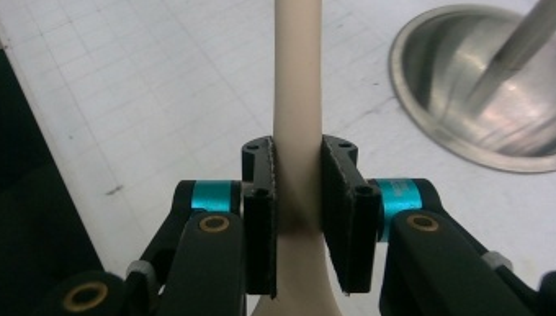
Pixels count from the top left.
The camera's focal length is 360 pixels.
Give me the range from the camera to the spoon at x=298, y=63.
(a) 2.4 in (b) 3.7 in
b
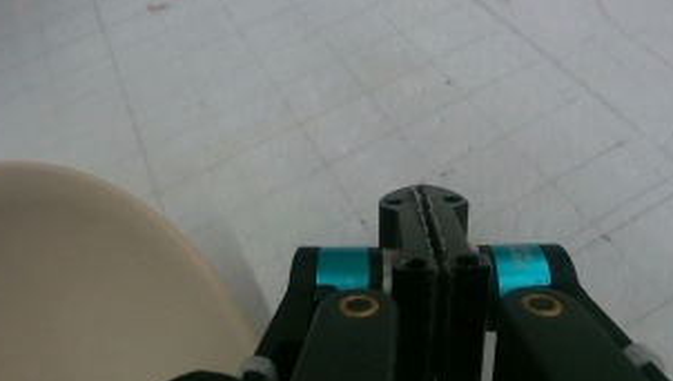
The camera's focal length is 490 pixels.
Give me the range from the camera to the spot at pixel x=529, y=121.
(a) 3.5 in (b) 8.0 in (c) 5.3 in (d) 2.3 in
c
